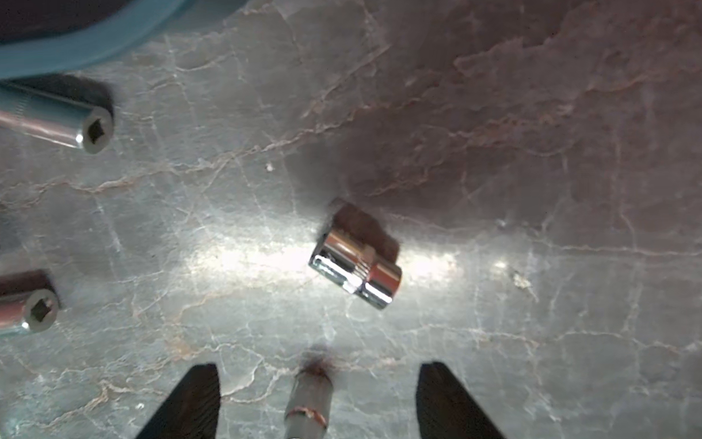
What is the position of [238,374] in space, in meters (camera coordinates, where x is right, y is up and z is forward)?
(-0.049, -0.061, 0.170)

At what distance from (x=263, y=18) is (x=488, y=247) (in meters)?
0.11

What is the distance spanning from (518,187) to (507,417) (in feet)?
0.28

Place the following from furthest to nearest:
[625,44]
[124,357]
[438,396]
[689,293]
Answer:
1. [124,357]
2. [689,293]
3. [625,44]
4. [438,396]

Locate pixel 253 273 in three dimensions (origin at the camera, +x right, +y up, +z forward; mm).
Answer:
(-39, -19, 153)

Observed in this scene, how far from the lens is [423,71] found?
12.3 cm

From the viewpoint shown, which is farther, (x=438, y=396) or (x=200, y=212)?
(x=200, y=212)

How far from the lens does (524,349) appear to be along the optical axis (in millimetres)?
155

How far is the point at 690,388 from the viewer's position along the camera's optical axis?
0.15 m

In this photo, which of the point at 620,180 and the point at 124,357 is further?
the point at 124,357

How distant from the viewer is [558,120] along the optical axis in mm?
126

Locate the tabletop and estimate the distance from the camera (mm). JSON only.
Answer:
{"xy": [604, 187], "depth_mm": 133}

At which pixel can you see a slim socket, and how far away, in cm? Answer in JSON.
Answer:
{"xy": [308, 421], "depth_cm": 14.7}

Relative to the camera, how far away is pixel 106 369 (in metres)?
0.17

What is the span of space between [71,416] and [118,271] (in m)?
0.08

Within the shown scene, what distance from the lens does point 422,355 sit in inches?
6.28

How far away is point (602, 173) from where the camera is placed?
0.13 m

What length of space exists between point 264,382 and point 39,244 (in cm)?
11.1

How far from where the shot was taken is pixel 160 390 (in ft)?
0.58
